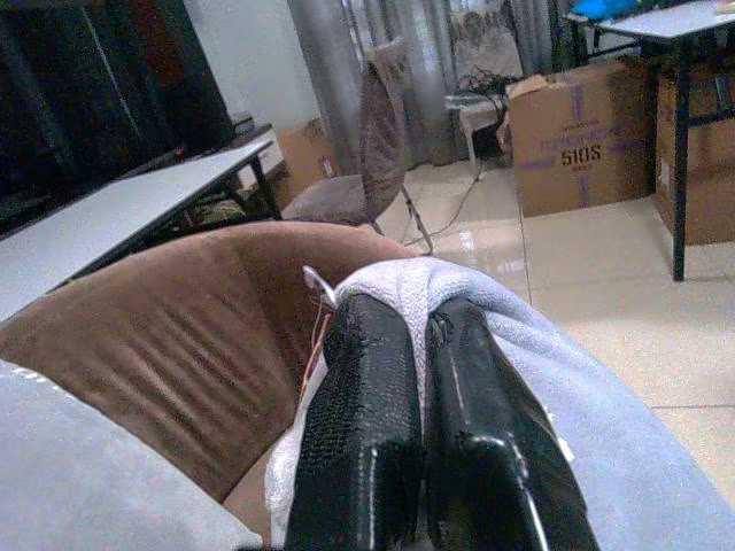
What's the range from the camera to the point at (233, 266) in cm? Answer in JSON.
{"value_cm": 76.9}

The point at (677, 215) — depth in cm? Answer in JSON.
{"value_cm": 127.5}

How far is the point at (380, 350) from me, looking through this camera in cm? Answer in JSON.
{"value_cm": 7.3}

